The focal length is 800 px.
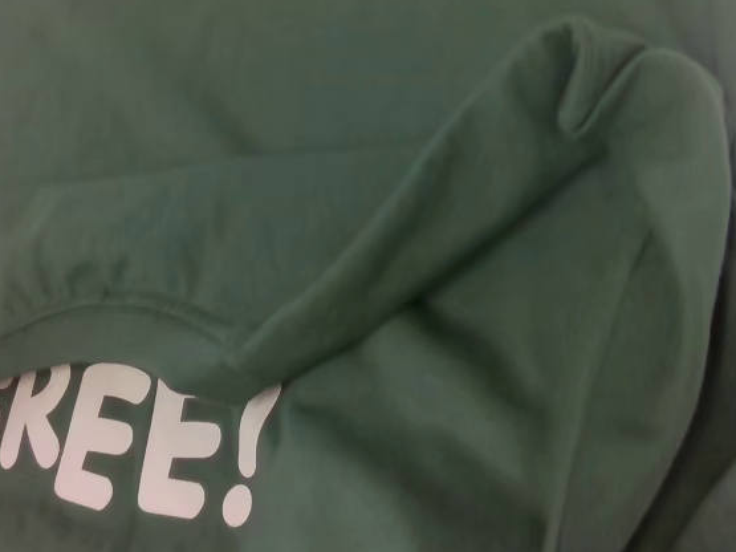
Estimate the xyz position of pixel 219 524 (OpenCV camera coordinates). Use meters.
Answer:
(-0.051, 0.085, 0.275)

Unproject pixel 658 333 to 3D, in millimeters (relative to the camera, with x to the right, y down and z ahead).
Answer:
(79, 16, 220)

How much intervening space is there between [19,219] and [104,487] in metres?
0.151

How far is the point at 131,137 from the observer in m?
0.367

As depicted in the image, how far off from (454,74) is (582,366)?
4.68 inches

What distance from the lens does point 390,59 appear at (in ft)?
1.003

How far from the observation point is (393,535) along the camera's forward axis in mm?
235

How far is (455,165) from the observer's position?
0.773ft

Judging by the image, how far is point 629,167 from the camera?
0.780 ft

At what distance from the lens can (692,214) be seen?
0.224m

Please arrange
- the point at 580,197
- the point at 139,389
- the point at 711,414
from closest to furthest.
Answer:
the point at 711,414, the point at 580,197, the point at 139,389

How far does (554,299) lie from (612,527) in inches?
2.57

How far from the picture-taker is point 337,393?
10.11 inches

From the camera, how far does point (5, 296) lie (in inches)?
14.69

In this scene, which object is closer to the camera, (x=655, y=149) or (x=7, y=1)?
(x=655, y=149)

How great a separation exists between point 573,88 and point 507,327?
0.071 m

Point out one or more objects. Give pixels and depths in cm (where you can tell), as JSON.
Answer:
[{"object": "lettering", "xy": [109, 447], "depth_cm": 31.3}, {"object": "shirt", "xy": [361, 228]}]

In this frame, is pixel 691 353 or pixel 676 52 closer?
pixel 691 353
